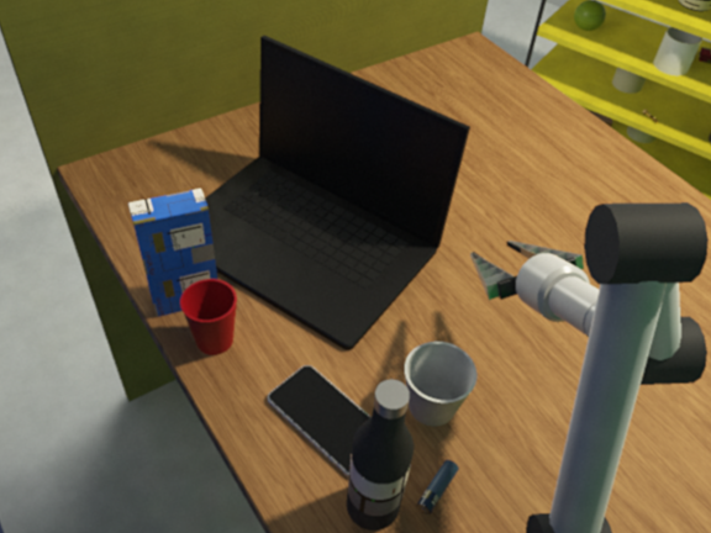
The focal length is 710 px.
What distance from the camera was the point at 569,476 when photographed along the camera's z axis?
0.605 metres

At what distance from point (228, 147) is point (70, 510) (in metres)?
0.848

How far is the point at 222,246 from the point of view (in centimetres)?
103.1

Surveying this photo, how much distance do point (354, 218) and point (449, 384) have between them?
316 mm

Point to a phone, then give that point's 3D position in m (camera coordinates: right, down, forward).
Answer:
(320,413), at (-0.042, 0.178, 0.861)

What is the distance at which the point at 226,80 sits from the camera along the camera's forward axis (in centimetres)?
121.6

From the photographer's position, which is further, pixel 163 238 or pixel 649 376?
pixel 163 238

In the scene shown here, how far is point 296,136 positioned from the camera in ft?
3.591

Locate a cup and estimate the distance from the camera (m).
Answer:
[438, 381], 0.897 m

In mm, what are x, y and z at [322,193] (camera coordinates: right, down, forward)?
(-51, -115, 1118)

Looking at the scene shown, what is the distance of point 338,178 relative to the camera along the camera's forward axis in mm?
1091

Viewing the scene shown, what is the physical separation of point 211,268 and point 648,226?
1.919 ft

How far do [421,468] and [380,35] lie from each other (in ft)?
2.789

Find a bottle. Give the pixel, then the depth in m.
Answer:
(380, 460), 0.668 m

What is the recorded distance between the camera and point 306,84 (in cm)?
102.6

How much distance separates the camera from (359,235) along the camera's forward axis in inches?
41.74

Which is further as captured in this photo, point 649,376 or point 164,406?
point 164,406

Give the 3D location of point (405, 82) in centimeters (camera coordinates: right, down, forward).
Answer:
(9.5, -35.2, 135.8)

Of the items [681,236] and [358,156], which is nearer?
[681,236]

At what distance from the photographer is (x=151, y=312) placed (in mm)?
959
